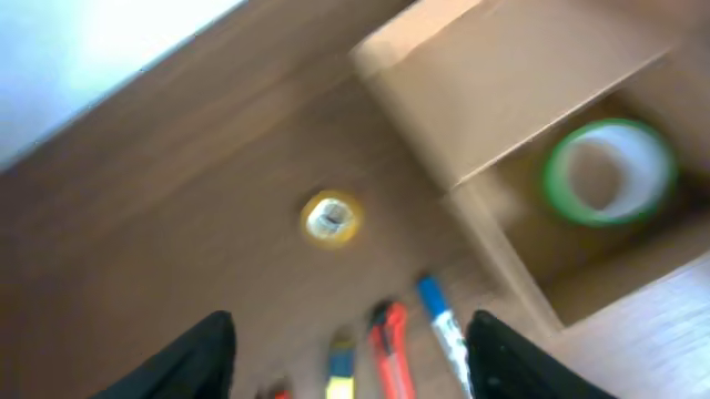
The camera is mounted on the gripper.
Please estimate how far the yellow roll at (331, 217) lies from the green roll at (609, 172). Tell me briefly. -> From the yellow roll at (331, 217) to the green roll at (609, 172) it is 28.3 centimetres.
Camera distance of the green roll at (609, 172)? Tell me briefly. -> From where the picture was taken, the green roll at (609, 172) is about 35.3 centimetres away.
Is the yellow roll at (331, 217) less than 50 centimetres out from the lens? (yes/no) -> Yes
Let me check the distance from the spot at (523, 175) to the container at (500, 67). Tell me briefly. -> The straight-line distance between the spot at (523, 175) and the container at (500, 67) is 12.0 centimetres.
